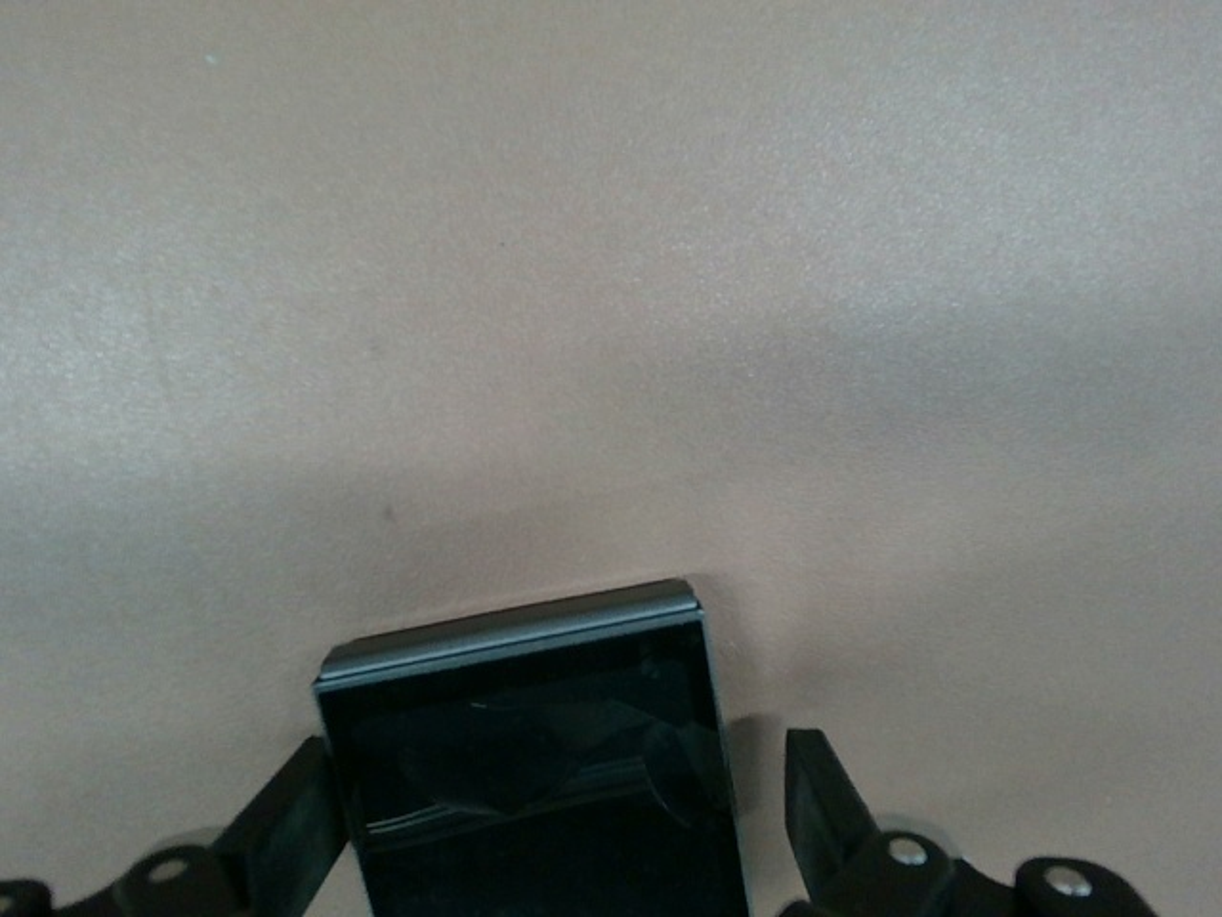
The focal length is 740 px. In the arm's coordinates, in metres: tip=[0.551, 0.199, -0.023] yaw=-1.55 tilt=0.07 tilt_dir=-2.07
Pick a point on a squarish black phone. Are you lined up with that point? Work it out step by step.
Squarish black phone: pixel (535, 765)
Spot straight below the gripper: (570, 746)
Offset right in the picture ≈ -0.007 m
Offset up in the picture ≈ 0.010 m (measured parallel to the ground, though from here the point appears below the landing spot)
Picture right, in the arm's axes = (cos(yaw), sin(yaw)) = (cos(-1.55), sin(-1.55)) = (0.021, -1.000)
Picture up, in the arm's axes = (-sin(yaw), cos(yaw)) = (1.000, 0.021)
Move = offset right × picture right + offset up × picture up = -0.007 × (0.021, -1.000) + 0.010 × (1.000, 0.021) = (0.010, 0.007) m
New position = tip + move = (0.551, 0.199) + (0.010, 0.007) = (0.561, 0.206) m
Distance to move = √(0.010² + 0.007²) = 0.012 m
Lined up (within 0.02 m)? 0.012 < 0.02, so yes
